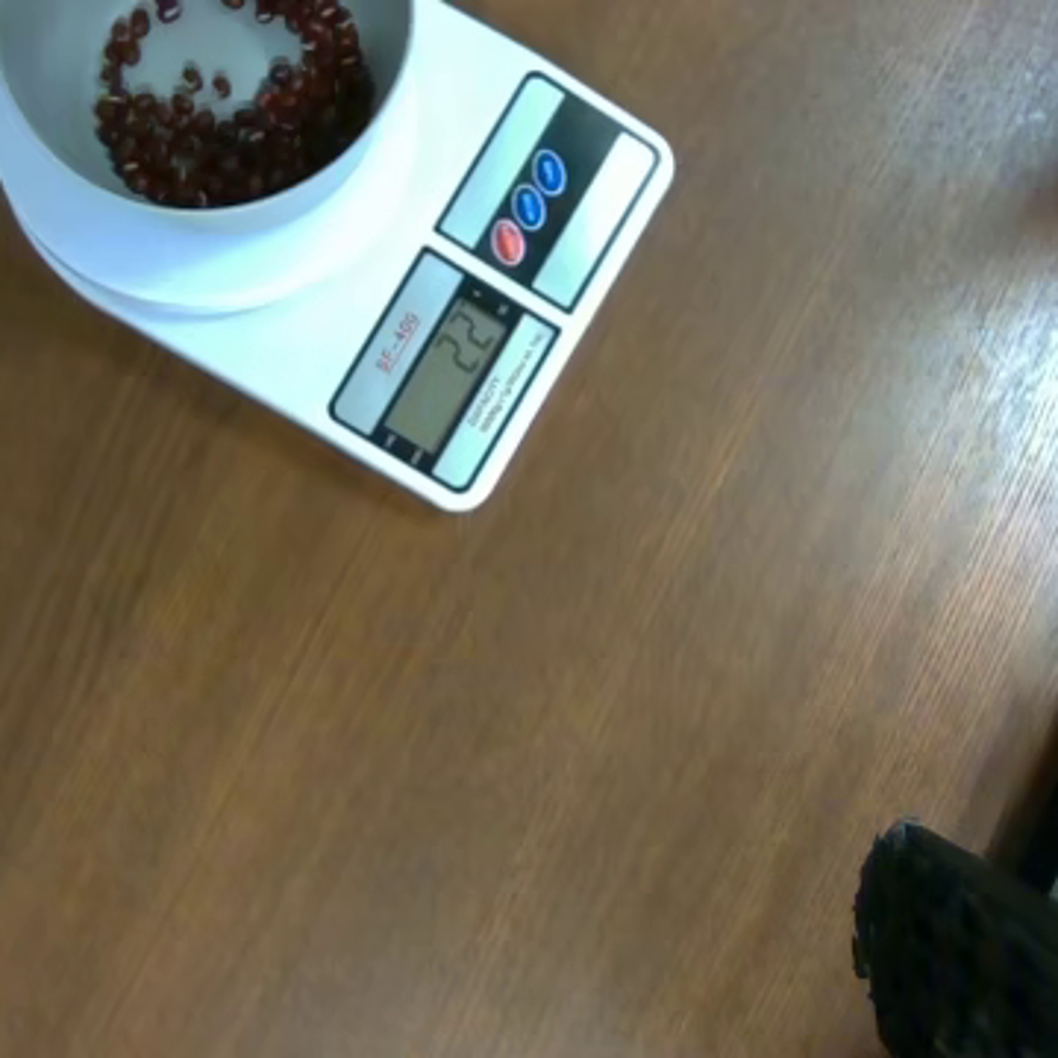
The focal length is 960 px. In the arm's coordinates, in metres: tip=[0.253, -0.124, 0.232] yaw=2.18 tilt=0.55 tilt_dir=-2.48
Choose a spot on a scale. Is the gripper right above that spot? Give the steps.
Scale: pixel (386, 312)
Spot straight below the gripper: (447, 688)
Offset right in the image: about -0.022 m
Offset up in the image: about 0.128 m
Image right, in the arm's axes = (cos(yaw), sin(yaw)) = (cos(2.18), sin(2.18)) = (-0.572, 0.820)
Image up, in the arm's axes = (-sin(yaw), cos(yaw)) = (-0.820, -0.572)
Move = offset right * image right + offset up * image up = -0.022 * (-0.572, 0.820) + 0.128 * (-0.820, -0.572) = (-0.092, -0.091) m
New position = tip + move = (0.253, -0.124) + (-0.092, -0.091) = (0.161, -0.215) m
Length of the move = sqrt((-0.092)^2 + (-0.091)^2) = 0.129 m
Lined up (within 0.02 m)? 0.129 >= 0.02, so no
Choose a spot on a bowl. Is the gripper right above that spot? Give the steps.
Bowl: pixel (54, 69)
Spot straight below the gripper: (447, 688)
Offset right in the image: about -0.123 m
Offset up in the image: about 0.192 m
Image right, in the arm's axes = (cos(yaw), sin(yaw)) = (cos(2.18), sin(2.18)) = (-0.572, 0.820)
Image up, in the arm's axes = (-sin(yaw), cos(yaw)) = (-0.820, -0.572)
Move = offset right * image right + offset up * image up = -0.123 * (-0.572, 0.820) + 0.192 * (-0.820, -0.572) = (-0.087, -0.211) m
New position = tip + move = (0.253, -0.124) + (-0.087, -0.211) = (0.166, -0.335) m
Length of the move = sqrt((-0.087)^2 + (-0.211)^2) = 0.228 m
Lined up (within 0.02 m)? 0.228 >= 0.02, so no
